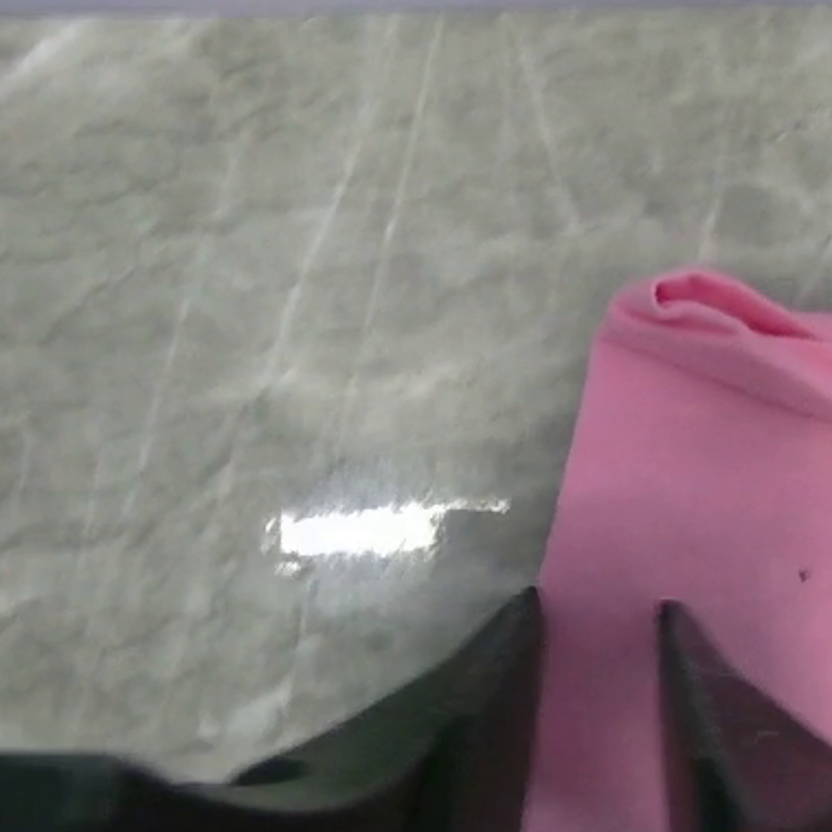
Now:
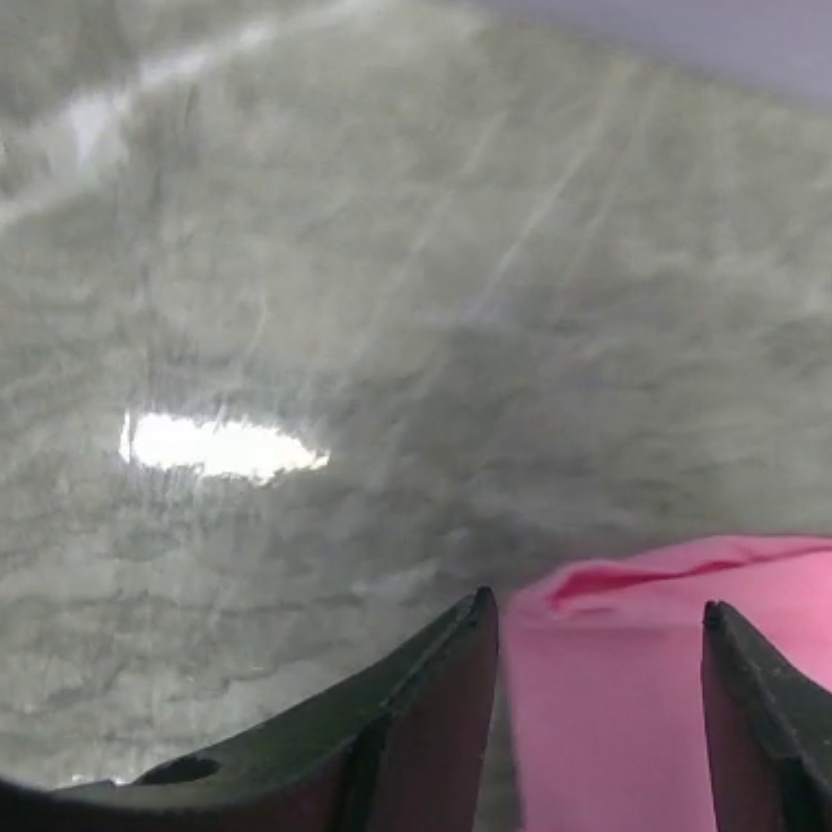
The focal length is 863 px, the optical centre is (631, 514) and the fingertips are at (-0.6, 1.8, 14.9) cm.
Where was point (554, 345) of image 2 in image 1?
[374, 392]
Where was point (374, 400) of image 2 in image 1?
[174, 508]
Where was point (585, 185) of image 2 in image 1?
[369, 185]
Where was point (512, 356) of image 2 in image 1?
[326, 417]
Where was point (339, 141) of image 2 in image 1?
[65, 217]
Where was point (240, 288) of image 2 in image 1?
out of view
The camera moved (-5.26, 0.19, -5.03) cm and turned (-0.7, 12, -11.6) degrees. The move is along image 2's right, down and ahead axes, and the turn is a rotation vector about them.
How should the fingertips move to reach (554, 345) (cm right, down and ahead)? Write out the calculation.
Same point in image 1: (374, 392)
Lens distortion: small
Without the rotation = (374, 392) rotated by (0.7, -12, 11.6) degrees = (196, 297)
Disparity in x = 196 - 554 = -358 px
Pixels from centre = 196 - 631 = -435 px
Depth = (focal length * move right - pixels from centre * move ahead) / disparity = (863 * (-5.26) - (-435) * (-5.03)) / (-358) = (-4539.38 - 2188.05) / (-358) = -6727.43 / (-358) = 18.8 cm
Right of the camera = (x - centre x) * depth / focal length = (554 - 631) * 18.8 / 863 = -1.7 cm
Down from the camera = (y - centre y) * depth / focal length = (345 - 514) * 18.8 / 863 = -3.7 cm
From the fingertips = (right, down, depth) - fingertips = (-1.7, -3.7, 18.8) - (-0.6, 1.8, 14.9) = (-1.1, -5.5, 3.9) cm
Would closing now pinch that exact spot? no
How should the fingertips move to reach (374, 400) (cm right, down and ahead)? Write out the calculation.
Same point in image 1: (174, 508)
Lens distortion: small
Without the rotation = (174, 508) rotated by (0.7, -12, 11.6) degrees = (-76, 370)
Disparity in x = -76 - 374 = -450 px
Pixels from centre = -76 - 631 = -707 px
Depth = (focal length * move right - pixels from centre * move ahead) / disparity = (863 * (-5.26) - (-707) * (-5.03)) / (-450) = (-4539.38 - 3556.21) / (-450) = -8095.59 / (-450) = 18.0 cm
Right of the camera = (x - centre x) * depth / focal length = (374 - 631) * 18.0 / 863 = -5.4 cm
Down from the camera = (y - centre y) * depth / focal length = (400 - 514) * 18.0 / 863 = -2.4 cm
From the fingertips = (right, down, depth) - fingertips = (-5.4, -2.4, 18.0) - (-0.6, 1.8, 14.9) = (-4.8, -4.2, 3.1) cm
Would closing now pinch that exact spot? no
